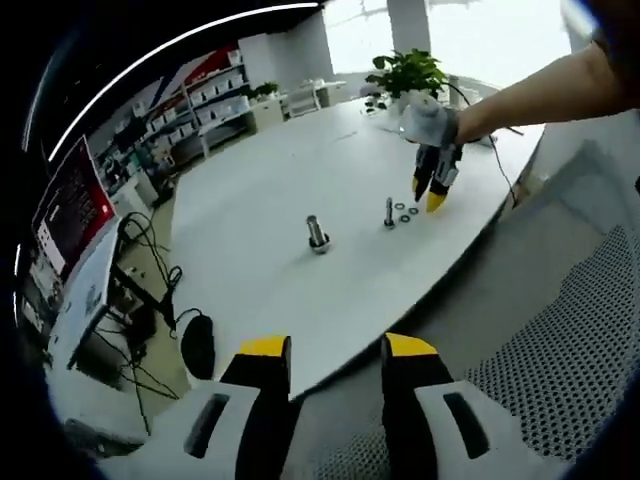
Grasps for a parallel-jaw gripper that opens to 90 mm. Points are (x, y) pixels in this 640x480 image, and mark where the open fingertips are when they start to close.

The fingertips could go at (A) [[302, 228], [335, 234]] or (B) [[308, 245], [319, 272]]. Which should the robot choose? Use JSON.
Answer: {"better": "A", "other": "misses"}

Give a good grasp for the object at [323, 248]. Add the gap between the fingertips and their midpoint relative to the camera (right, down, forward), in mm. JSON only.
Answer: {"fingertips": [[303, 237], [329, 227]], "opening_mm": 45, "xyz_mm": [-26, -16, 338]}

